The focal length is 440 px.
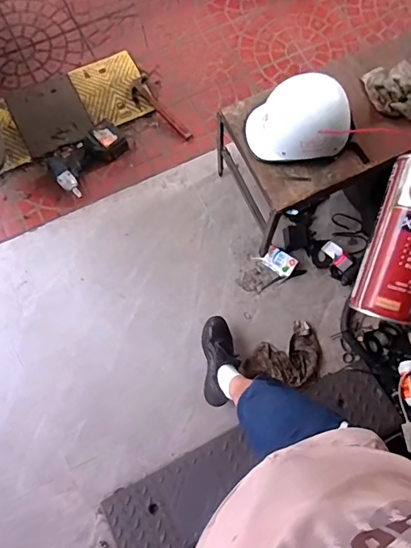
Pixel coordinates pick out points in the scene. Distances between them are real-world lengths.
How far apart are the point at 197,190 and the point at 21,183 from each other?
2.073ft

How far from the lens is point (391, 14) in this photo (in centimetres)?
182.6

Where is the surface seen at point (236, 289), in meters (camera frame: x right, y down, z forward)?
(0.116, 0.059, 1.549)

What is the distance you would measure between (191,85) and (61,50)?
20.99 inches

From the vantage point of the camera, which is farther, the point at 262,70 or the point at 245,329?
the point at 262,70

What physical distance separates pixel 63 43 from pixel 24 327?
44.66 inches

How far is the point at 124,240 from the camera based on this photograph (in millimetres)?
1591

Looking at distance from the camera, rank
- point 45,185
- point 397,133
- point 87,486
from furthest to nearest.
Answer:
1. point 45,185
2. point 87,486
3. point 397,133

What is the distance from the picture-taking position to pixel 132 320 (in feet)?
4.974

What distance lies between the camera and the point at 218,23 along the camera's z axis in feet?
6.077

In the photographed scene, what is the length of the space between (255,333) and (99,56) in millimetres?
1228

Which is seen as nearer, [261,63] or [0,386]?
[0,386]

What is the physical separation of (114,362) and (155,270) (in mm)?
343

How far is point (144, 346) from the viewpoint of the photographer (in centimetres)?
148.5

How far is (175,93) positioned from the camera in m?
1.738

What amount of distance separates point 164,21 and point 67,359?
138.3 centimetres

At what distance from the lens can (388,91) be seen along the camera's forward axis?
4.179ft

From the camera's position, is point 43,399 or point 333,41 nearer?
point 43,399

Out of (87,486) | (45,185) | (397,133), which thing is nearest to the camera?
(397,133)

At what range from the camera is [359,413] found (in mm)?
1388

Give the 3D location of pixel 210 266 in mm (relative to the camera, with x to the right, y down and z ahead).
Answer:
(23, -20, 1550)

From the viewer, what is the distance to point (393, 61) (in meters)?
1.328

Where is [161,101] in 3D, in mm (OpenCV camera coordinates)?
(-156, -636, 1724)
